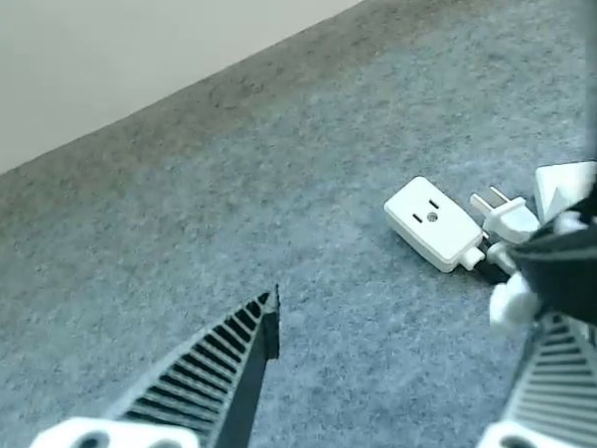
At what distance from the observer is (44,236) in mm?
359

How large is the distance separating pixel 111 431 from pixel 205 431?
0.052 ft

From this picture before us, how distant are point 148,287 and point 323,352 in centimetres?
12.9

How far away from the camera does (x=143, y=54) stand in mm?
420

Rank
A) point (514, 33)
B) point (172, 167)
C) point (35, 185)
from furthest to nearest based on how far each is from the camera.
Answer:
point (35, 185)
point (172, 167)
point (514, 33)

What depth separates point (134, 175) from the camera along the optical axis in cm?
36.5

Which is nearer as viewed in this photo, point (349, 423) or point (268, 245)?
point (349, 423)

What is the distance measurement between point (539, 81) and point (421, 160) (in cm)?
8.7

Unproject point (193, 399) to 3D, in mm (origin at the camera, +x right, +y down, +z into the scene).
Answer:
(-21, 34, 87)

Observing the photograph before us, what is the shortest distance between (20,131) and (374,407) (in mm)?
421

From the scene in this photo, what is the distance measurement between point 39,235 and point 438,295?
12.29 inches

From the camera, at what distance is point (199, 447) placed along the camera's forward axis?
2.86 inches

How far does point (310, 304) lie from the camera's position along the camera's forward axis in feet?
0.797

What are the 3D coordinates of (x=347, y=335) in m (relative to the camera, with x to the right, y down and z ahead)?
(0.025, 0.056, 0.226)

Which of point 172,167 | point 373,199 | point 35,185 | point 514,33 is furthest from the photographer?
point 35,185

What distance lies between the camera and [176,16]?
1.331 ft

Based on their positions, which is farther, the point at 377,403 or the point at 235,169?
the point at 235,169

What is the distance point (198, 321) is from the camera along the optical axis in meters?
0.262

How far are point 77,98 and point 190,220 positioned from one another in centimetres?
21.4

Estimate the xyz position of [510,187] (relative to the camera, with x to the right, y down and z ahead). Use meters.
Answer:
(0.114, -0.020, 0.243)

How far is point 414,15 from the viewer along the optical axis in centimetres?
36.1

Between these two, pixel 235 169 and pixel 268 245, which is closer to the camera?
pixel 268 245

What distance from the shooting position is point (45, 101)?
425mm
